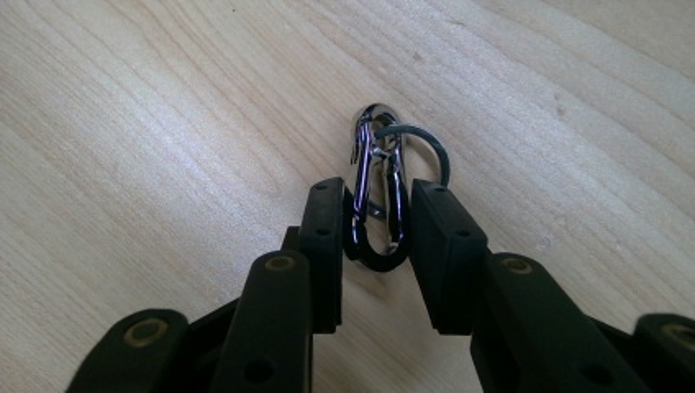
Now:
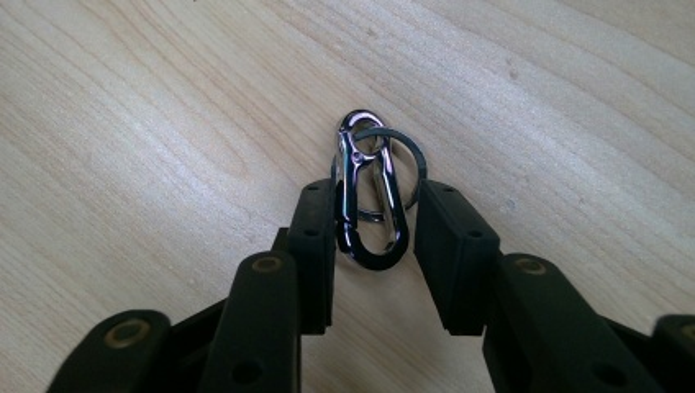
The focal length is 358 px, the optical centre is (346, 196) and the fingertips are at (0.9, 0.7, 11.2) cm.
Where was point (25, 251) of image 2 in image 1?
[45, 260]
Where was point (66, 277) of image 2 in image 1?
[87, 289]
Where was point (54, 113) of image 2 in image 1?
[81, 120]
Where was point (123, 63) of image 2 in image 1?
[156, 72]
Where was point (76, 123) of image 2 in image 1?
[102, 131]
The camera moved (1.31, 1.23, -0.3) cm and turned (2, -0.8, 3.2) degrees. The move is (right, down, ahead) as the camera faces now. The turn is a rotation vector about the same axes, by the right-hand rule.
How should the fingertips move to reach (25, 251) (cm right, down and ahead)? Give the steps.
Match in image 1: (45, 260)
Lens distortion: small
With the camera's turn undone = (45, 260) rotated by (-2, 0.8, -3.2) degrees = (56, 289)
Disparity in y = 289 - 251 = 38 px
Pixels from centre = 289 - 196 = 93 px
Depth = (focal length * move down - pixels from centre * move ahead) / disparity = (358 * 1.23 - 93 * (-0.3)) / 38 = (440.34 - (-27.9)) / 38 = 468.24 / 38 = 12.3 cm
Right of the camera: about -11.2 cm
Down from the camera: about 1.9 cm
Offset = (right, down, depth) - fingertips = (-11.2, 1.9, 12.3) - (0.9, 0.7, 11.2) = (-12.1, 1.2, 1.1) cm
Between the fingers? no
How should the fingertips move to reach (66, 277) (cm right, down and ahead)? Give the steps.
Match in image 1: (87, 289)
Lens distortion: small
With the camera's turn undone = (87, 289) rotated by (-2, 0.8, -3.2) degrees = (98, 316)
Disparity in y = 316 - 277 = 39 px
Pixels from centre = 316 - 196 = 120 px
Depth = (focal length * move down - pixels from centre * move ahead) / disparity = (358 * 1.23 - 120 * (-0.3)) / 39 = (440.34 - (-36)) / 39 = 476.34 / 39 = 12.2 cm
Right of the camera: about -9.7 cm
Down from the camera: about 2.8 cm
Offset = (right, down, depth) - fingertips = (-9.7, 2.8, 12.2) - (0.9, 0.7, 11.2) = (-10.6, 2.1, 1.0) cm
Between the fingers? no
